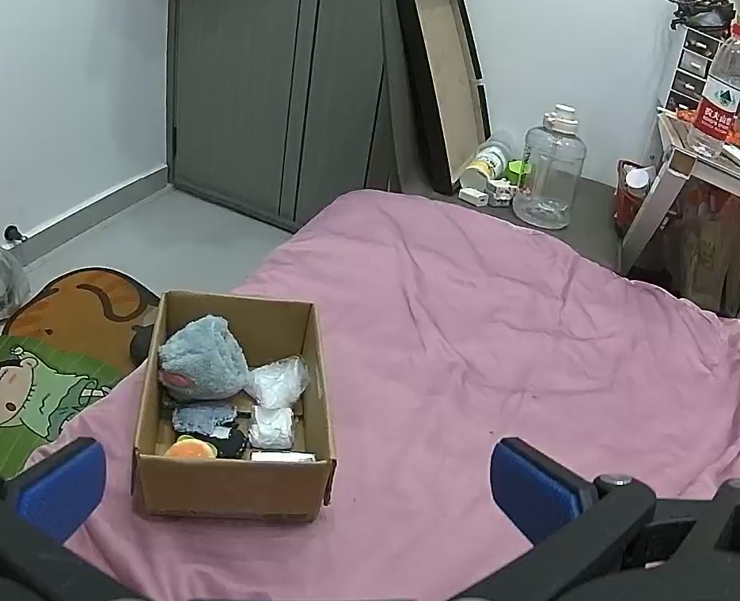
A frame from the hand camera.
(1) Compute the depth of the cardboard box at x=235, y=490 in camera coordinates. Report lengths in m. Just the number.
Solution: 0.430
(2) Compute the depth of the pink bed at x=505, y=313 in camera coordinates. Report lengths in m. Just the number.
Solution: 0.760
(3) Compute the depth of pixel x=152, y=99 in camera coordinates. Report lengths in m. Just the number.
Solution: 1.647
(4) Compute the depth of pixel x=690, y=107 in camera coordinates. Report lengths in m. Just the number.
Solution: 1.001
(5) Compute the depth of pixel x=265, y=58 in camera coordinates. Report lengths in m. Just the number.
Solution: 1.518
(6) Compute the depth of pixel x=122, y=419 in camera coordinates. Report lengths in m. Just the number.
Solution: 0.509
